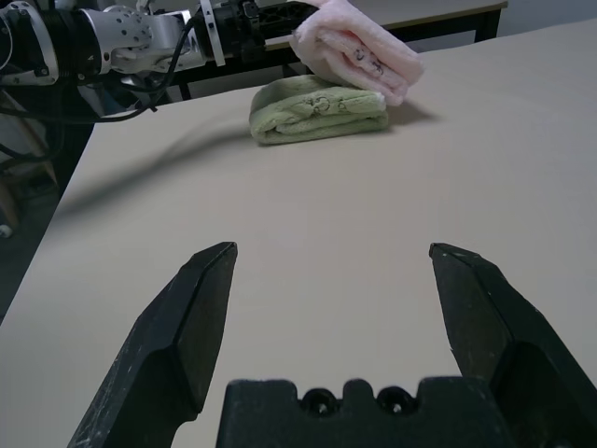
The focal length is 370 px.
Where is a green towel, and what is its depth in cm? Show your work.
Pixel: (299, 107)
Edges: (251, 114), (382, 98)
Apparent span = √((382 − 251)² + (114 − 98)²) = 132 px
Real span ≈ 16.5 cm
Distance = focal length × real span ÷ apparent span = 370 × 16.5 ÷ 132 = 46.2 cm
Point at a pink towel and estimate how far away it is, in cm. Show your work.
Pixel: (339, 42)
Edges: (307, 19), (405, 93)
Apparent span = √((405 − 307)² + (93 − 19)²) = 123 px
Real span ≈ 15.0 cm
Distance = focal length × real span ÷ apparent span = 370 × 15.0 ÷ 123 = 45.1 cm
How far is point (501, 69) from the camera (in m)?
0.619
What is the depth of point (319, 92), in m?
0.452
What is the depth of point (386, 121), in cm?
46.6
